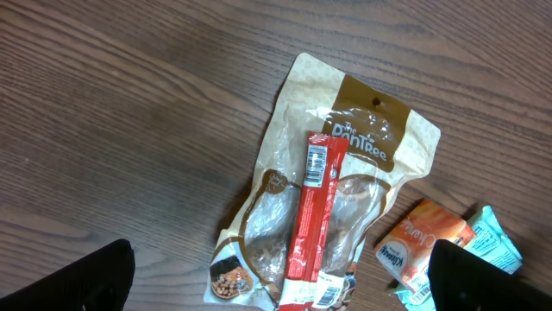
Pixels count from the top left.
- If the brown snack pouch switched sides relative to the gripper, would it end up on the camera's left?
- Yes
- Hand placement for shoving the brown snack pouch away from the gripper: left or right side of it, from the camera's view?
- Left
